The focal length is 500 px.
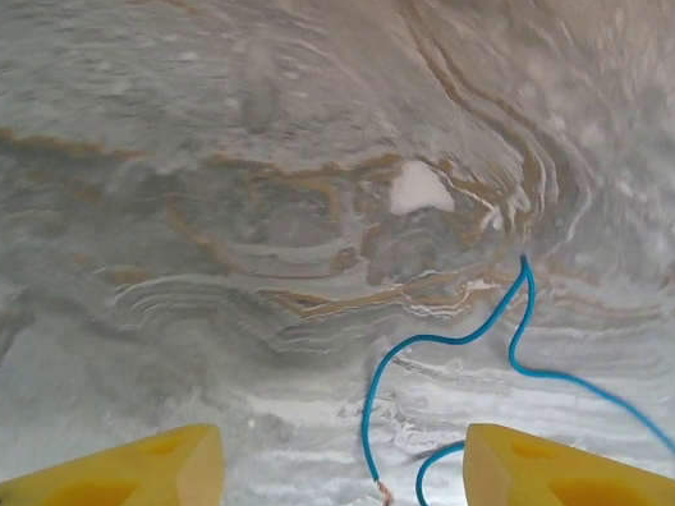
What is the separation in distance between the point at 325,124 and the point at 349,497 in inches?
4.57

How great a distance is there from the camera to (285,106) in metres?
0.157

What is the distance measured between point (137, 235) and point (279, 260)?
4.2cm

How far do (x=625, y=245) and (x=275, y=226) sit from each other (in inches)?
4.84

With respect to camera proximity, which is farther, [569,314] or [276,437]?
[569,314]

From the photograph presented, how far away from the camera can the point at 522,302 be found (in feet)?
0.549

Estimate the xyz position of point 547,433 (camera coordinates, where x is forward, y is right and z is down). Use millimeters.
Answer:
(166, 70, 61)

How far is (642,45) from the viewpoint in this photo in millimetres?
183

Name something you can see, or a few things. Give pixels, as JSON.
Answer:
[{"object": "thin blue cable", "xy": [446, 340]}]

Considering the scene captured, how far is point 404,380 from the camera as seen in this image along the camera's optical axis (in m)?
0.158

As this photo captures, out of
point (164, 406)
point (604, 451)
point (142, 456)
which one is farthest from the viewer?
point (604, 451)

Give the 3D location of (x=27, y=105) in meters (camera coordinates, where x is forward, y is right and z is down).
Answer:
(0.143, -0.089, -0.042)

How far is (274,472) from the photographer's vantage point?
0.486ft

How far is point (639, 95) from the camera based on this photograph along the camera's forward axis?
182 millimetres

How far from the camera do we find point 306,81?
0.521 feet

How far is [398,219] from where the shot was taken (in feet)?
0.529

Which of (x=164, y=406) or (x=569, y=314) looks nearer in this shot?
(x=164, y=406)

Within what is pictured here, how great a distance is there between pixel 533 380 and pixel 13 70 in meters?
0.186
